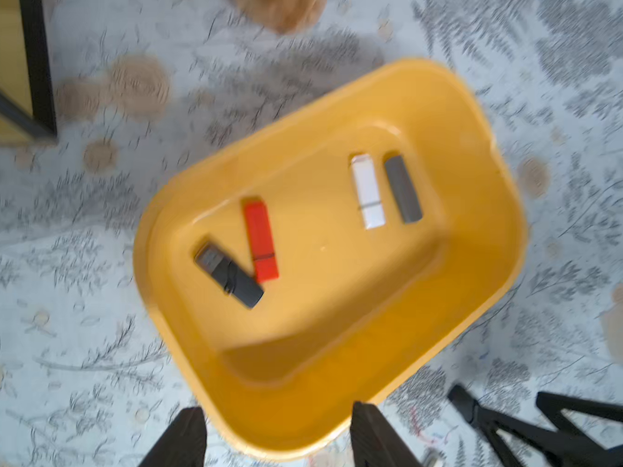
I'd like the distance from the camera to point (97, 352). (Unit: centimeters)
Around 19.0 centimeters

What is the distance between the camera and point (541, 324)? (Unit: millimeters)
Around 333 millimeters

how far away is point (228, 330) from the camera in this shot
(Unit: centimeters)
Around 21.9 centimeters

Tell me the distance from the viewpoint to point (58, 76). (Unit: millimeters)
Around 189 millimeters

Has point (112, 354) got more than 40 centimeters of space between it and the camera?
No

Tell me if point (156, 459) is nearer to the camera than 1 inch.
No

